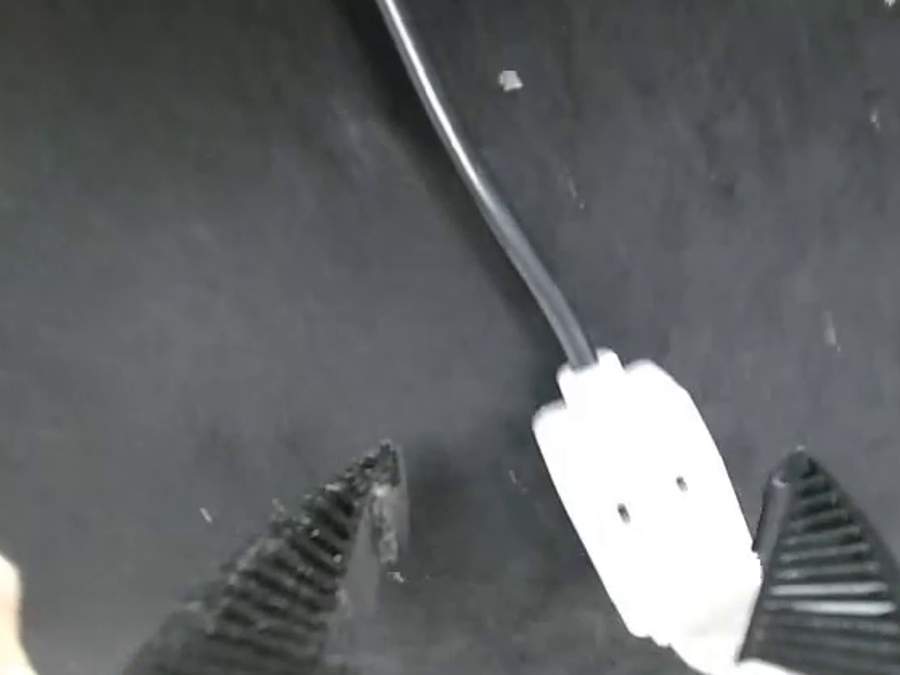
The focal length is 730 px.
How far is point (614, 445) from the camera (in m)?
0.136
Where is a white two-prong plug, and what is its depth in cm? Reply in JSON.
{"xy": [629, 450], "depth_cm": 13.6}
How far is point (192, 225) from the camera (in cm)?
12.9
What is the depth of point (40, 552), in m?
0.158
